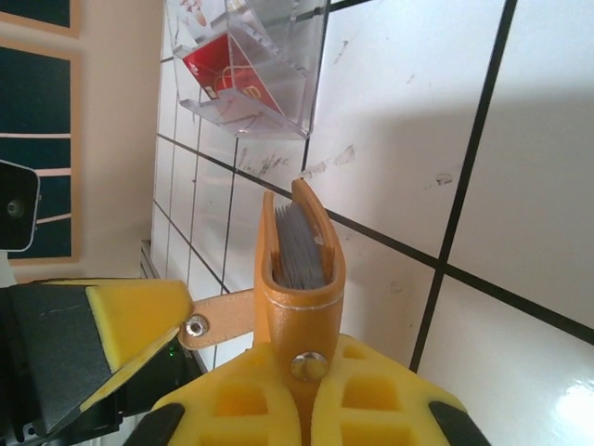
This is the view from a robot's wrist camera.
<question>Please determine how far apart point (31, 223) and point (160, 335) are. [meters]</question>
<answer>About 0.100 m, straight-line.</answer>
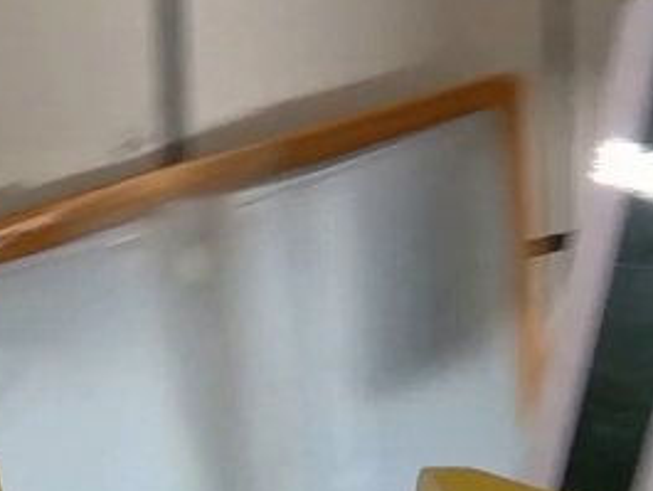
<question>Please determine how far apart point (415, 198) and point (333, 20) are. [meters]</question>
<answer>About 0.036 m, straight-line.</answer>
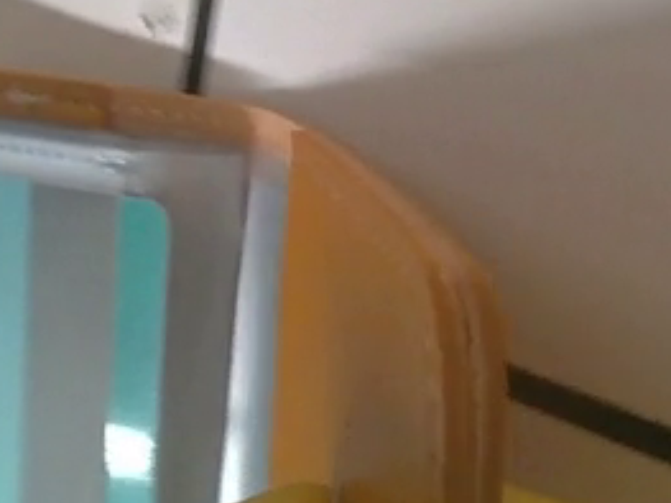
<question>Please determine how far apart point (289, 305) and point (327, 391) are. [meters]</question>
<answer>About 0.020 m, straight-line.</answer>
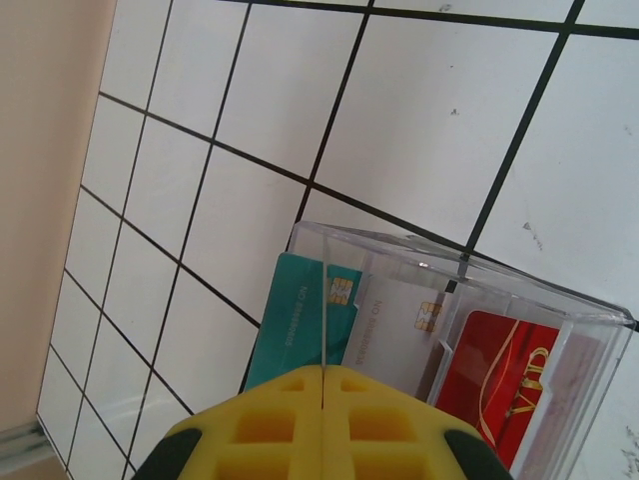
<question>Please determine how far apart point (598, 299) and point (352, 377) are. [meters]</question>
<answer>About 0.121 m, straight-line.</answer>
